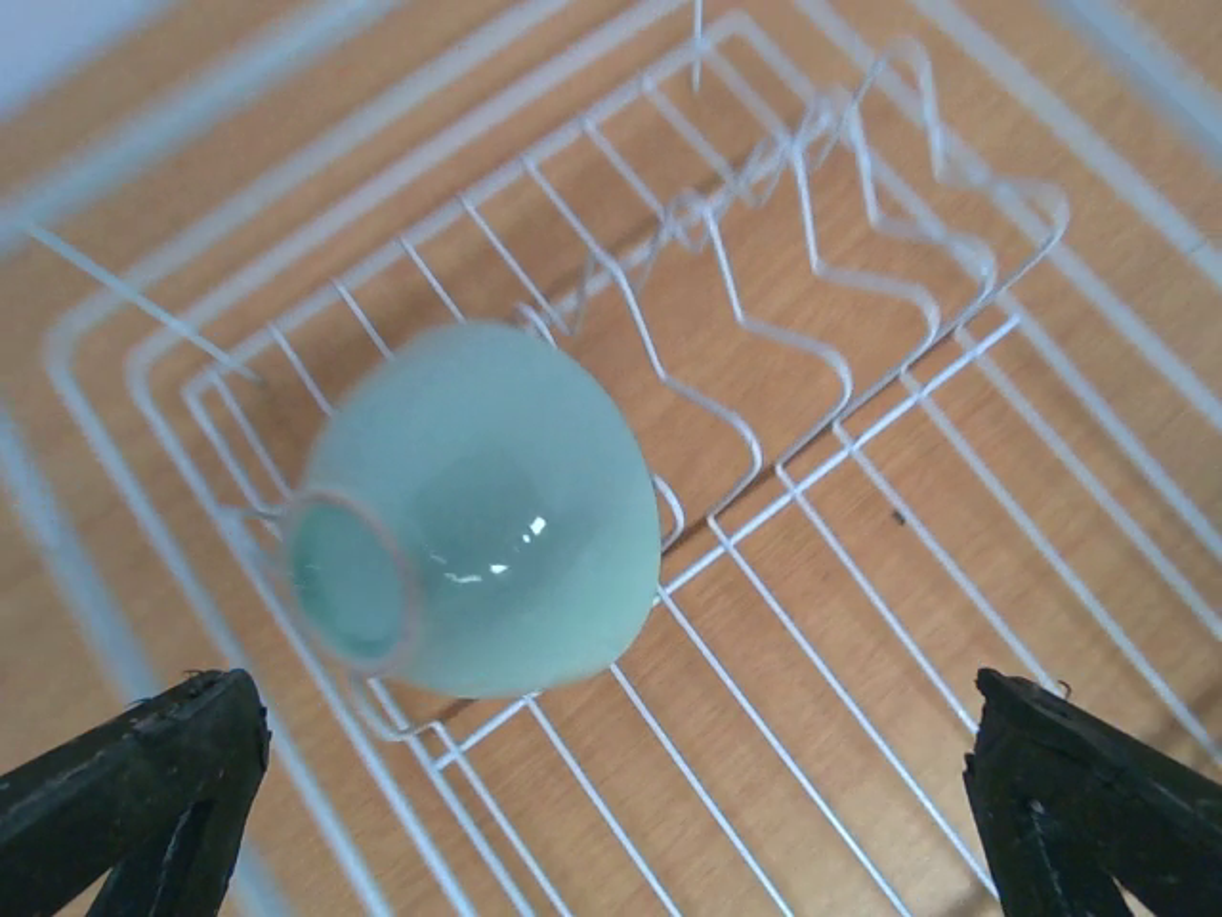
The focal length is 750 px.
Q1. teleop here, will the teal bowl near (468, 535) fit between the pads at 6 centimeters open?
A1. no

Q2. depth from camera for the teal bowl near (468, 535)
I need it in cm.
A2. 18.7

